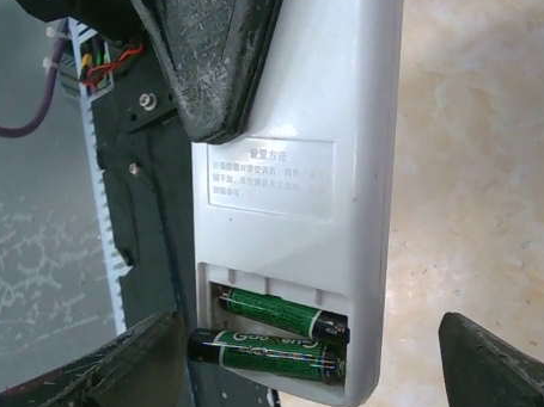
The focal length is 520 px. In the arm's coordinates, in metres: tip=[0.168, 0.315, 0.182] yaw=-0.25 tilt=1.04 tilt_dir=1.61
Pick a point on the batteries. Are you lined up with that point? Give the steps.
Batteries: at (283, 314)
Where the gripper would land if lowered straight down: (308, 325)
Gap right in the image ≈ 0.002 m
Gap up in the image ≈ 0.003 m
Image right, in the arm's axes = (cos(yaw), sin(yaw)) = (cos(-0.25), sin(-0.25)) = (0.969, -0.247)
Image up, in the arm's axes = (-sin(yaw), cos(yaw)) = (0.247, 0.969)
Move = gap right × image right + gap up × image up = 0.002 × (0.969, -0.247) + 0.003 × (0.247, 0.969) = (0.003, 0.002) m
Goal = tip + move = (0.168, 0.315) + (0.003, 0.002) = (0.171, 0.317) m
Length of the move = √(0.003² + 0.002²) = 0.004 m
Lined up (within 0.02 m)? 0.004 < 0.02, so yes
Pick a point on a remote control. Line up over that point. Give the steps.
Remote control: at (317, 96)
Where the gripper would land if lowered straight down: (308, 325)
Gap right in the image ≈ 0.020 m
Gap up in the image ≈ 0.050 m
Image right, in the arm's axes = (cos(yaw), sin(yaw)) = (cos(-0.25), sin(-0.25)) = (0.969, -0.247)
Image up, in the arm's axes = (-sin(yaw), cos(yaw)) = (0.247, 0.969)
Move = gap right × image right + gap up × image up = 0.020 × (0.969, -0.247) + 0.050 × (0.247, 0.969) = (0.032, 0.044) m
Goal = tip + move = (0.168, 0.315) + (0.032, 0.044) = (0.200, 0.359) m
Length of the move = √(0.032² + 0.044²) = 0.054 m
Lined up already (within 0.02 m)? 0.054 ≥ 0.02, so no
